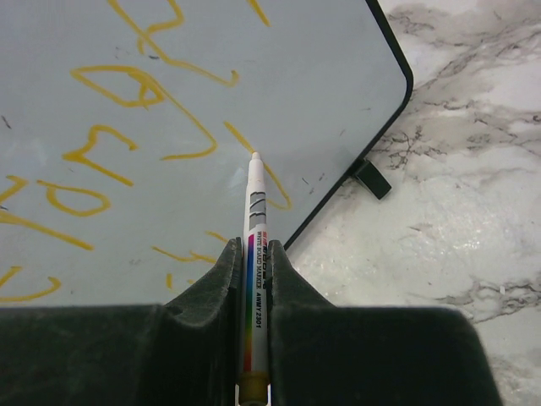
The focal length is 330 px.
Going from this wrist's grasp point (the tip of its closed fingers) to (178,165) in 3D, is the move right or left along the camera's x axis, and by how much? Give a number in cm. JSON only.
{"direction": "left", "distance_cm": 4.3}

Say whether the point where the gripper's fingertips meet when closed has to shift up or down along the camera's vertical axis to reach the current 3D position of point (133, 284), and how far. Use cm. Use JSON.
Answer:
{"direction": "down", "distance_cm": 2.8}

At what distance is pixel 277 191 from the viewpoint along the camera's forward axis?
21.0 centimetres

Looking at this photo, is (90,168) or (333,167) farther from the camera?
(333,167)

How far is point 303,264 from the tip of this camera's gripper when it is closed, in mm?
117

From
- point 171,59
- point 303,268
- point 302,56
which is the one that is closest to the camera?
point 171,59

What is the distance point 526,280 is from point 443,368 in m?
0.218

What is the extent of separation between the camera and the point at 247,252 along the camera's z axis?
0.131 meters

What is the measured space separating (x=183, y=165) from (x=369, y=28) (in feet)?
0.420

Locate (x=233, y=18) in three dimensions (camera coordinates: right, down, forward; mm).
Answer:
(-17, -83, 146)

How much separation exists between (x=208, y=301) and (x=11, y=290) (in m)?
0.139

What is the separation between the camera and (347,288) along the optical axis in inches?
9.50

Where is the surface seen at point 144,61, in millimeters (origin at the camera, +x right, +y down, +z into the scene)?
(-54, -60, 137)

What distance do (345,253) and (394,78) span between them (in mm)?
125

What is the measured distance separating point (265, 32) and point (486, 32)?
18.5 cm

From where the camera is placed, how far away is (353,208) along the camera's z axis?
0.826 ft

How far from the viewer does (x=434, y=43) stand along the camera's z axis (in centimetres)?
25.3

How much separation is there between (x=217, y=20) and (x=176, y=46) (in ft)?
0.071

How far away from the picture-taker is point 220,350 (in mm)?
70

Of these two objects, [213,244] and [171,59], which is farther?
[213,244]

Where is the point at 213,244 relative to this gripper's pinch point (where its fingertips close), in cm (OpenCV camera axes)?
(-3.2, 0.5, 6.0)

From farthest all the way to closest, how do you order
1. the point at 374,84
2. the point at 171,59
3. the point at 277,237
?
the point at 277,237 → the point at 374,84 → the point at 171,59

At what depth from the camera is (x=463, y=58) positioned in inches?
9.50

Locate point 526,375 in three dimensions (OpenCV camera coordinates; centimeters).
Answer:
(14.6, 9.8, 18.9)

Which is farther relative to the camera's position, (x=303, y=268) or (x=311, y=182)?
(x=303, y=268)

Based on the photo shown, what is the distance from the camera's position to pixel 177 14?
0.441ft

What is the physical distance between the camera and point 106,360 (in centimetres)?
3.2
